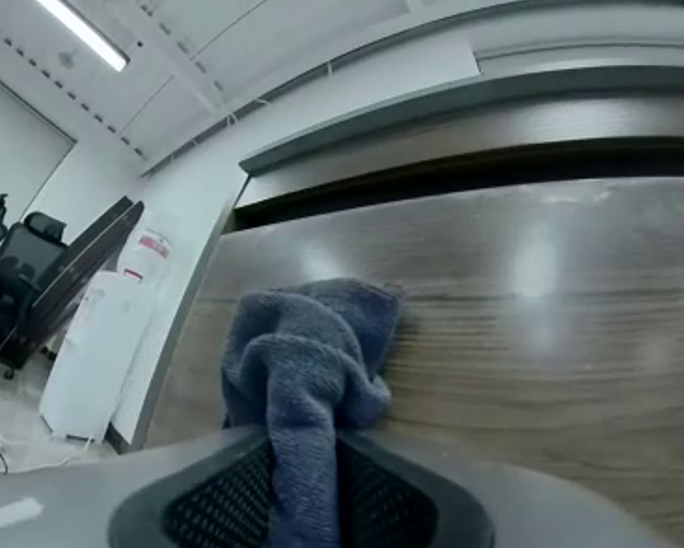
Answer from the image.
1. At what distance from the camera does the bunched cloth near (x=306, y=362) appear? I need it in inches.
approx. 3.7 inches
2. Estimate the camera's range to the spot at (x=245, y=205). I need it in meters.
approx. 0.228 meters
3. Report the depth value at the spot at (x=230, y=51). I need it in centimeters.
approx. 185.7 centimeters
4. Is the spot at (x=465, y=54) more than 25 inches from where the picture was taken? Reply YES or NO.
YES
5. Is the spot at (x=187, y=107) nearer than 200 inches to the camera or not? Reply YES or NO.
YES
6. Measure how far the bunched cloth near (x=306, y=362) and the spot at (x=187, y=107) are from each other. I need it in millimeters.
approx. 3181 millimeters
